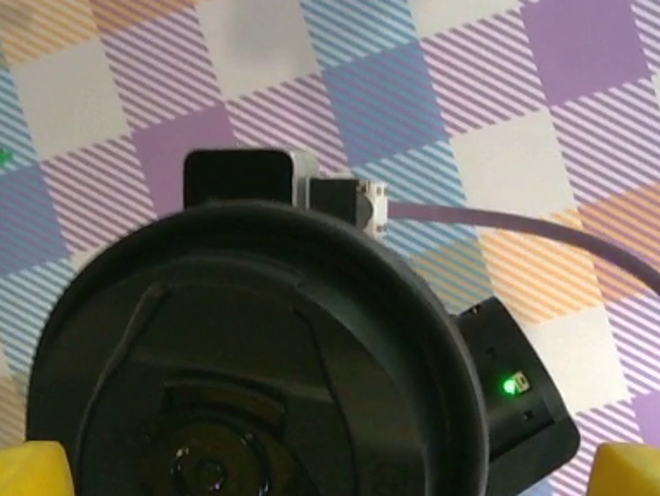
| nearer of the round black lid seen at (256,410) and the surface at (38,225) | the round black lid seen at (256,410) |
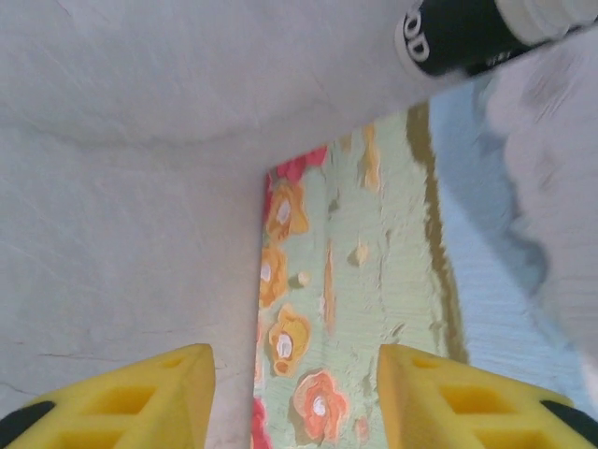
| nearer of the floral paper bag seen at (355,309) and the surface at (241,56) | the floral paper bag seen at (355,309) |
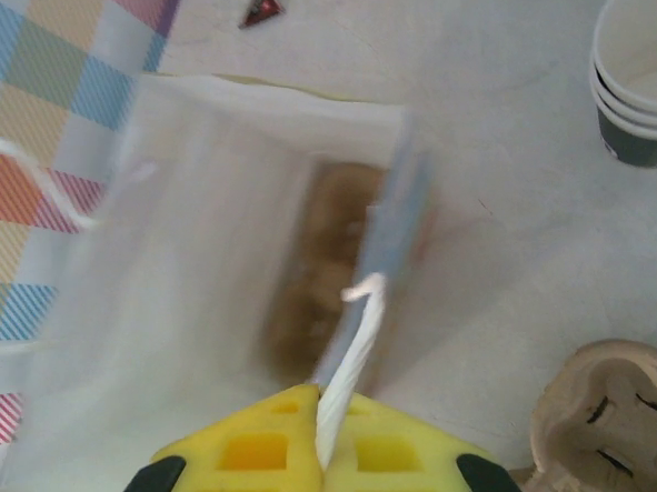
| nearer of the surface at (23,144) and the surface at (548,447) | the surface at (548,447) |
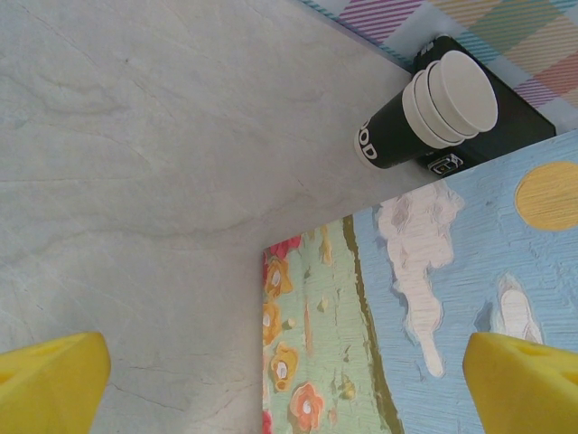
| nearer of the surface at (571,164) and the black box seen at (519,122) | the surface at (571,164) |
